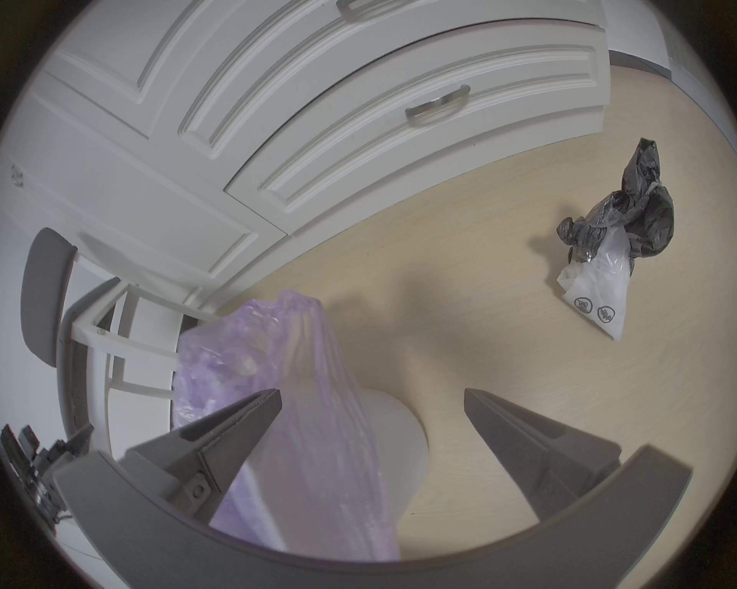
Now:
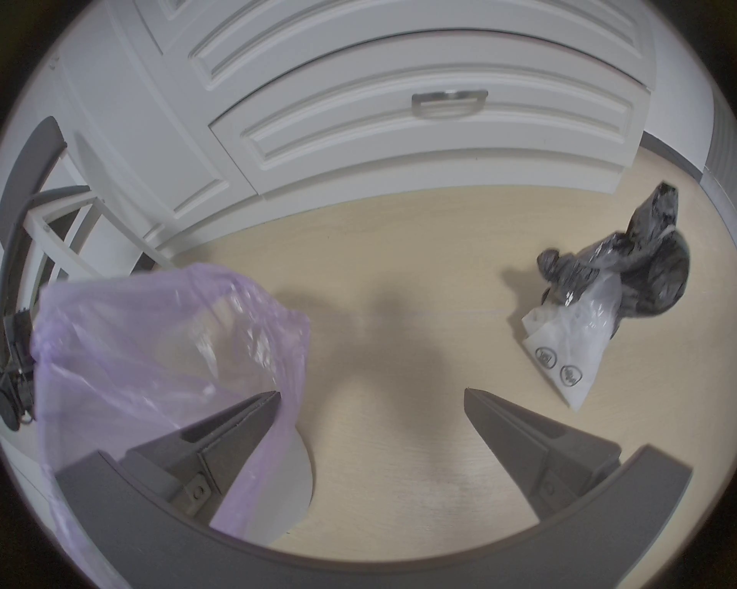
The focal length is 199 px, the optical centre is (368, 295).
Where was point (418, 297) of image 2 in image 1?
[467, 284]
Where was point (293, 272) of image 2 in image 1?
[349, 293]
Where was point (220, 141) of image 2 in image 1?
[239, 200]
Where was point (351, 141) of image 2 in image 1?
[361, 165]
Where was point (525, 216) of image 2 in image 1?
[532, 182]
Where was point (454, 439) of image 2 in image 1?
[530, 389]
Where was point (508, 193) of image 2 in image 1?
[510, 165]
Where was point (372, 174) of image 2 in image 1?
[387, 187]
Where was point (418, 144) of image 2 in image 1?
[421, 149]
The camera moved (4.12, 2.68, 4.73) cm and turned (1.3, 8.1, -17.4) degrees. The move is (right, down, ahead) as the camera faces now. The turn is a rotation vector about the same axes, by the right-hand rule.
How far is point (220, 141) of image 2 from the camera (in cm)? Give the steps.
Same point in image 1: (239, 200)
Lens distortion: too large to triangulate
Depth ≈ 26.1 cm
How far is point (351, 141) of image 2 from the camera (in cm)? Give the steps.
Same point in image 1: (361, 165)
Lens distortion: too large to triangulate
Depth ≈ 27.8 cm
